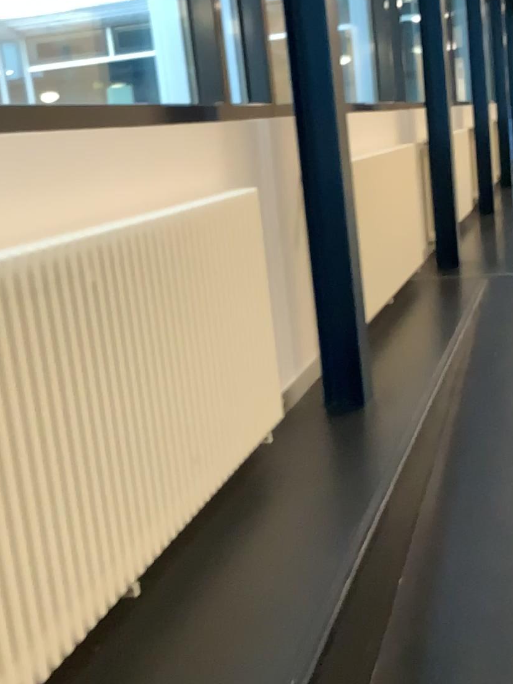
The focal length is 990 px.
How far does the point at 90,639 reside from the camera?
6.96 feet

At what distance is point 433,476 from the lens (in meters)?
3.29

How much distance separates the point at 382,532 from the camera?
105 inches

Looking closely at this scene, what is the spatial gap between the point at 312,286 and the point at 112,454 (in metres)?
1.63

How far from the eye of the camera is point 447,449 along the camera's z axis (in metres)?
3.59

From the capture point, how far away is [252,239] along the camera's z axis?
2993 mm

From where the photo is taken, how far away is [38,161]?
205cm

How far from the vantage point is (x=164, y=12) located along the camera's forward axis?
3.19m

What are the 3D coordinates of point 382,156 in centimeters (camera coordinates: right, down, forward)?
(63, -93, 493)

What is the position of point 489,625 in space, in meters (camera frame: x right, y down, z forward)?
(0.60, 0.73, 2.55)

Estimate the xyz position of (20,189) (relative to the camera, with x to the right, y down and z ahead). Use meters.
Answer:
(-0.47, -0.30, 1.98)

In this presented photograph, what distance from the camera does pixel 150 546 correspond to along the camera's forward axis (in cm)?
226

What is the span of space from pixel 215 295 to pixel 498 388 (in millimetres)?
1823

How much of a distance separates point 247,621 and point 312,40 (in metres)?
2.08

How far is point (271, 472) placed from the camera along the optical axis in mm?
3033

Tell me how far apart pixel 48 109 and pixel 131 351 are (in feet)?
1.78
